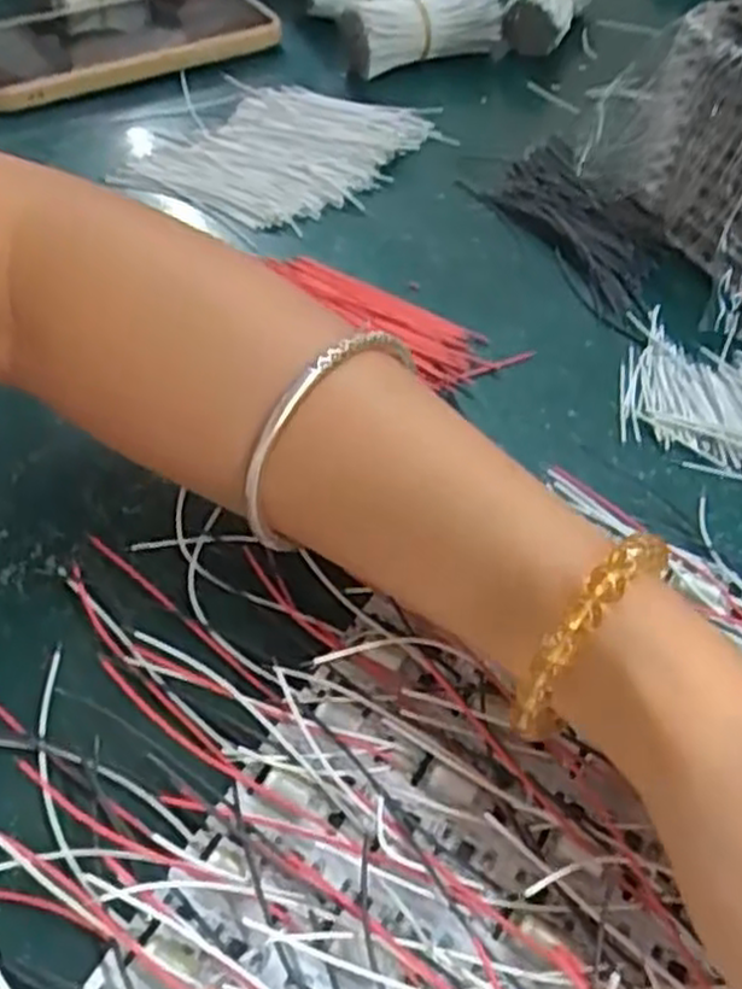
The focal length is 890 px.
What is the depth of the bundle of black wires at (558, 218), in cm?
39.6
